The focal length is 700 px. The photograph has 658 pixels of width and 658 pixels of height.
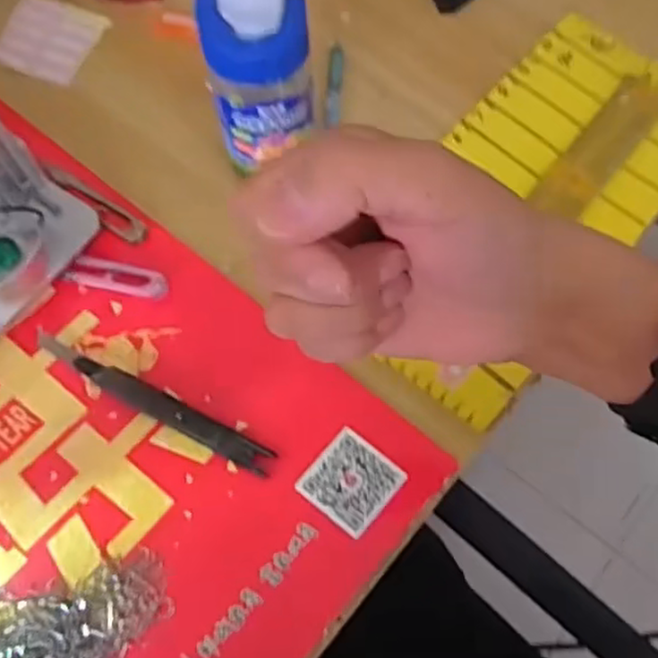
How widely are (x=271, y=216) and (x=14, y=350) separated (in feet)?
1.07

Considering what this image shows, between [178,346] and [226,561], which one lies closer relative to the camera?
[226,561]

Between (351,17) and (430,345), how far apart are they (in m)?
0.42

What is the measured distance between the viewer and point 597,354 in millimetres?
267

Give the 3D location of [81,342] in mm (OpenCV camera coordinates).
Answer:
(-163, 10, 486)

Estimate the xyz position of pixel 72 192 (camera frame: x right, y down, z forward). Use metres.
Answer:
(-0.179, -0.095, 0.519)

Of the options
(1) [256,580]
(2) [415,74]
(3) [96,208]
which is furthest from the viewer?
(2) [415,74]

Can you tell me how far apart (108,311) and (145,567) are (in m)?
0.17

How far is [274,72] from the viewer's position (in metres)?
0.43

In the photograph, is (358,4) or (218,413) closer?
(218,413)

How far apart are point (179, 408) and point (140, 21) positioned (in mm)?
333

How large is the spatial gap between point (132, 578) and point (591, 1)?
0.61 meters

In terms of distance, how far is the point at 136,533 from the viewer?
436mm

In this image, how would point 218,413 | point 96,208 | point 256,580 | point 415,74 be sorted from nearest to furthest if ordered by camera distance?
1. point 256,580
2. point 218,413
3. point 96,208
4. point 415,74

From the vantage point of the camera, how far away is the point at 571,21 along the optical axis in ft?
1.93

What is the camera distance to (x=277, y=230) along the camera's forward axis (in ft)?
0.72

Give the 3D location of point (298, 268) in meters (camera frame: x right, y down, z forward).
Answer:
(-0.009, -0.019, 0.224)

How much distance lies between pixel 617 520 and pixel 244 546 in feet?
3.08

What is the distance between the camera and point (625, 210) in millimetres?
510

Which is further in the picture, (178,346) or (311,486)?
(178,346)

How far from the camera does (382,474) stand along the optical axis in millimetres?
442

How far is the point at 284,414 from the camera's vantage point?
0.46m

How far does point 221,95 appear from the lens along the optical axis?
0.45 metres
